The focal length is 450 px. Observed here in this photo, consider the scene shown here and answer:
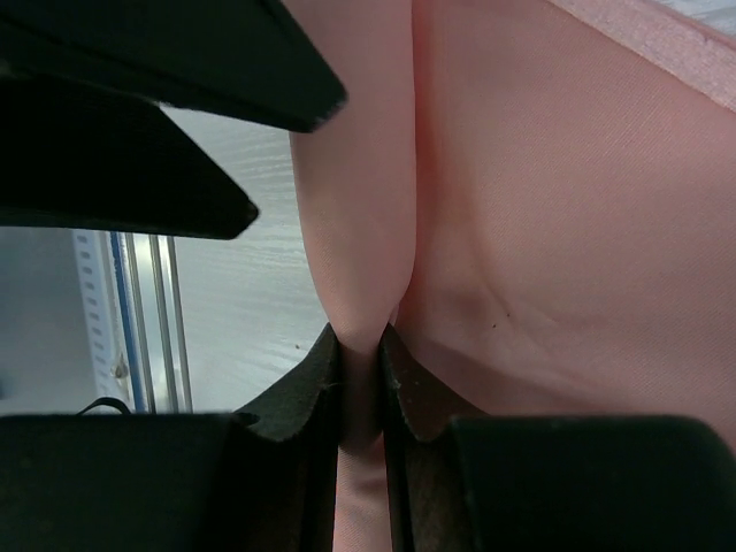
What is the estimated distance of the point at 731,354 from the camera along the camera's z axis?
0.093m

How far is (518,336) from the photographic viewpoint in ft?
0.401

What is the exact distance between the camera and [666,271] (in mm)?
98

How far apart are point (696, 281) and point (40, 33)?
0.395 ft

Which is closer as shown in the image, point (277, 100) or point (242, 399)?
point (277, 100)

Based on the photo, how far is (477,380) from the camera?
0.435 ft

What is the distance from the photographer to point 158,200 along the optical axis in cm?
10.8

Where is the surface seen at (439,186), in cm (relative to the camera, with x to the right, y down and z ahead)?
(2.1, -2.6, 12.9)

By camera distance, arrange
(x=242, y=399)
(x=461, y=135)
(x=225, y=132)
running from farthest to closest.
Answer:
(x=242, y=399), (x=225, y=132), (x=461, y=135)

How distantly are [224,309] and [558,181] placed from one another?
16.0 centimetres

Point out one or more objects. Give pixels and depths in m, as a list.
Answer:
- napkin (357, 207): 0.121 m

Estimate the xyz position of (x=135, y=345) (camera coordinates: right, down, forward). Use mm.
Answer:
(-146, 43, 282)

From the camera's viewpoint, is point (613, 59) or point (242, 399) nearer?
point (613, 59)

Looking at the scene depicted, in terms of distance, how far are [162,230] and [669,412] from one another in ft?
0.415

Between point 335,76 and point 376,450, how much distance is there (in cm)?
11.1

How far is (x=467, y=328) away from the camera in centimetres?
13.2

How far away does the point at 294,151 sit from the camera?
126mm

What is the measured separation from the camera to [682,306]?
0.318 ft
